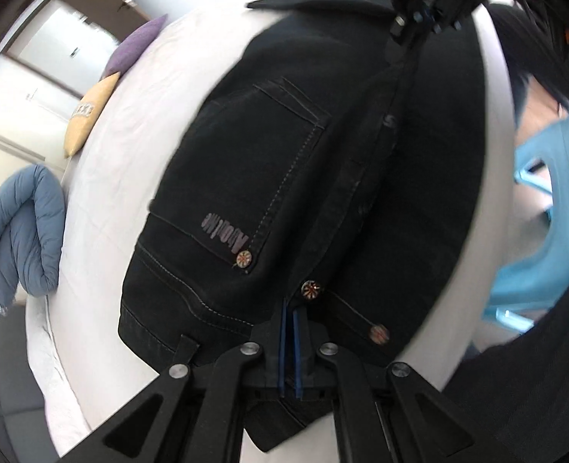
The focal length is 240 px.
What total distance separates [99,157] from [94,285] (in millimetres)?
373

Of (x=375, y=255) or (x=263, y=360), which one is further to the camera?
(x=375, y=255)

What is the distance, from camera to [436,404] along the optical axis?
0.142 ft

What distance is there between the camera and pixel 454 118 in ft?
0.427

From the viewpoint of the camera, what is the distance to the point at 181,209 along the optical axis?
16.7 cm

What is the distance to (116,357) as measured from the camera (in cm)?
25.3

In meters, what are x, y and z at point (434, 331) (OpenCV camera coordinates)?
(0.097, 0.063, 0.119)

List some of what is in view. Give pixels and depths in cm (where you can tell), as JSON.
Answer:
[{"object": "black pants", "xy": [272, 177], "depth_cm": 15.1}, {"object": "white bed", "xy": [143, 104], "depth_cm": 40.5}, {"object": "purple pillow", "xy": [135, 54]}, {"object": "rolled blue duvet", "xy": [19, 238]}, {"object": "yellow pillow", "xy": [87, 118]}]

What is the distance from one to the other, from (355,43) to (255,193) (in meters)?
0.167

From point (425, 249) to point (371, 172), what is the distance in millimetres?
59

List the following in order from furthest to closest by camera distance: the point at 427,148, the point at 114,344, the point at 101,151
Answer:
the point at 101,151, the point at 114,344, the point at 427,148

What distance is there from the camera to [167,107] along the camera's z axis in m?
0.335

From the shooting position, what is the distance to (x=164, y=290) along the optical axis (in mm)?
163

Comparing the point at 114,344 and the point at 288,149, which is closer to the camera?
the point at 288,149

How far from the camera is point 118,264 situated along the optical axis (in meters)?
0.286

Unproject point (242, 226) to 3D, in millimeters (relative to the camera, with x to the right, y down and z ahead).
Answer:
(-27, -3, 151)

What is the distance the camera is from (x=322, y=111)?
0.146 metres

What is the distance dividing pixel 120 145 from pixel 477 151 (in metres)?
0.588
